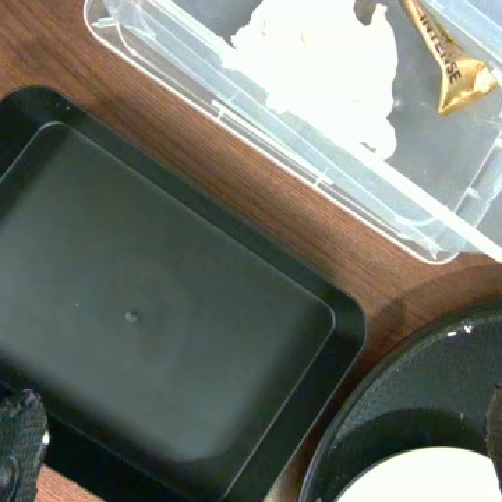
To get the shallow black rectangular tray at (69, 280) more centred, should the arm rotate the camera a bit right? no
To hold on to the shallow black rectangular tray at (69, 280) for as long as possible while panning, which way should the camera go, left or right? left
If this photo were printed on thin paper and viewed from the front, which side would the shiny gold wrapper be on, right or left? right
